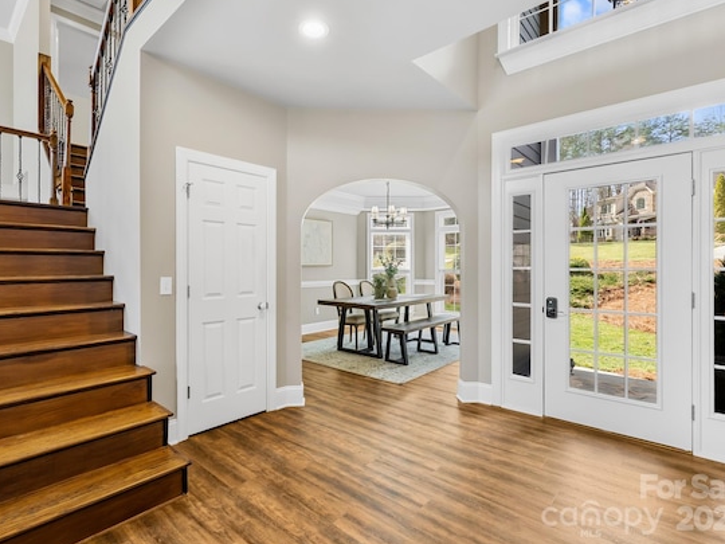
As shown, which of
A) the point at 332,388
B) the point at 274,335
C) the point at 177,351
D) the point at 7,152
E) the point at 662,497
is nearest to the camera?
the point at 662,497

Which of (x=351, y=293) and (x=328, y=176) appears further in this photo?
(x=351, y=293)

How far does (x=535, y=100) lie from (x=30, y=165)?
20.1ft

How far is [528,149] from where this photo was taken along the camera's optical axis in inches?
139

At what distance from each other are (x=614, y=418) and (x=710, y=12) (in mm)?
2861

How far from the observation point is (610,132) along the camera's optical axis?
10.3 feet

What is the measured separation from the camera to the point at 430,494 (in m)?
2.31

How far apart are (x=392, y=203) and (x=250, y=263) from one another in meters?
5.66

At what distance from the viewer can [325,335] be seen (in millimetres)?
7423

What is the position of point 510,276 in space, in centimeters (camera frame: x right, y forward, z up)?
(132, 362, -3)

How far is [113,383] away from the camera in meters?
2.37

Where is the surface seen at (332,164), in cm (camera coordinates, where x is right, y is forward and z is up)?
(-29, 377, 102)

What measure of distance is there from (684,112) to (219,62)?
328 cm

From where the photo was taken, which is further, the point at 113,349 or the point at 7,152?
the point at 7,152

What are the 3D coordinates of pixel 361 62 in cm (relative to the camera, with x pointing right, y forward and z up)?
(-1, 287, 151)

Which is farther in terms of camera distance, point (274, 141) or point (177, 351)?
point (274, 141)

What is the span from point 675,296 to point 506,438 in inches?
61.3

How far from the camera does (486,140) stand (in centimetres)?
369

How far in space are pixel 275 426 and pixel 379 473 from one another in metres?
1.07

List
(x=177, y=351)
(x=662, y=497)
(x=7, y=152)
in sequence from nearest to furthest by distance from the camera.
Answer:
(x=662, y=497) < (x=177, y=351) < (x=7, y=152)

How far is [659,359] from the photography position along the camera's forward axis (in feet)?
9.68

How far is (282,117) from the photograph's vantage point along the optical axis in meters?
3.65

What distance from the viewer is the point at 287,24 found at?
2421 millimetres
